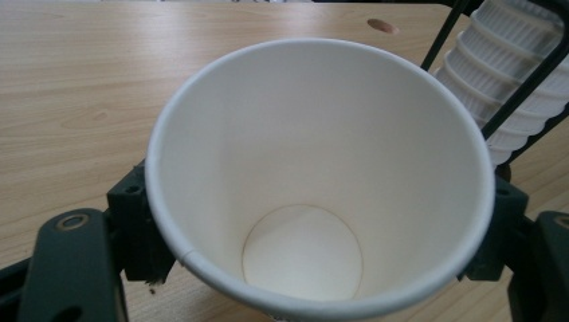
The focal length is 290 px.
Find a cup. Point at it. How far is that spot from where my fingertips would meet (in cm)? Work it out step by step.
Where the fingertips would meet: pixel (309, 180), depth ≈ 11.4 cm
Cup: pixel (316, 167), depth ≈ 12.0 cm
Forward = object depth − fingertip depth = 12.0 − 11.4 = 0.6 cm
Right of the fingertips ≈ 0.4 cm
Down from the fingertips ≈ -0.5 cm
Distance = √(forward² + right² + down²) = √(0.6² + 0.4² + (-0.5)²) = 0.9 cm
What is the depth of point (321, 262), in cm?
12.4
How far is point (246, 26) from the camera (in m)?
0.347
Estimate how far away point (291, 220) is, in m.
0.141
